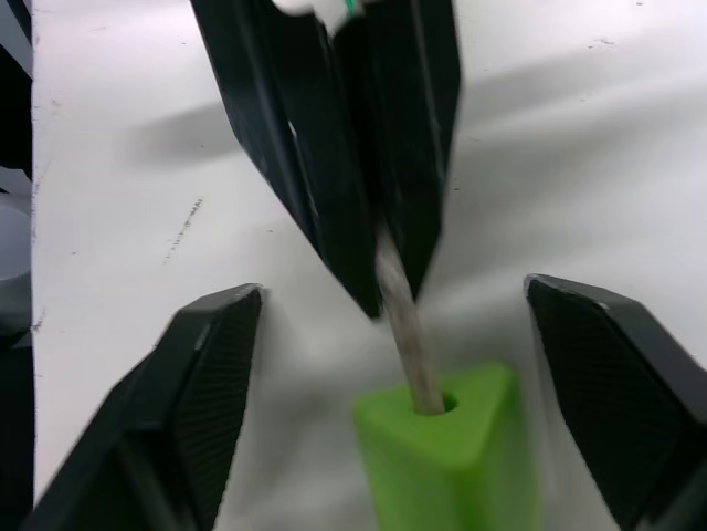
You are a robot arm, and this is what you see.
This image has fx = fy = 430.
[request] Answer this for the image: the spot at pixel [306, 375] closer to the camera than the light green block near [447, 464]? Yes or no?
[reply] no
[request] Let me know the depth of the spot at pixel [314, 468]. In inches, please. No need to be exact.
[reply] 4 inches
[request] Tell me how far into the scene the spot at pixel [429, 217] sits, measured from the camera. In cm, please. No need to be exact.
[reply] 7 centimeters
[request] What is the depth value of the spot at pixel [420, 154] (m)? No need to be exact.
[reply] 0.07 meters
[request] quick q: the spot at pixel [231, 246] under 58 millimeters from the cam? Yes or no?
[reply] no
